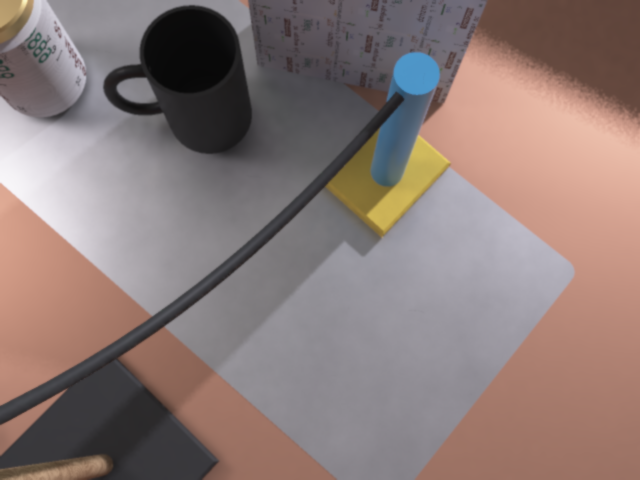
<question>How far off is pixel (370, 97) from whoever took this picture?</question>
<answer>About 66.0cm.</answer>
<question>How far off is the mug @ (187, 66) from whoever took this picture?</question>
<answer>About 63.0cm.</answer>
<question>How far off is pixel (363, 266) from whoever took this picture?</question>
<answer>About 62.7cm.</answer>
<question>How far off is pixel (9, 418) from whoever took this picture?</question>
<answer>About 30.8cm.</answer>
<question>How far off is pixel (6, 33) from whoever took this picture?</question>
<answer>About 52.6cm.</answer>
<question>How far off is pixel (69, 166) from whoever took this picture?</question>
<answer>About 64.3cm.</answer>
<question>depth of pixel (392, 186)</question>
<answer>About 62.6cm.</answer>
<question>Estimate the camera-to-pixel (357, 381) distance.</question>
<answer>I'd estimate 60.6cm.</answer>
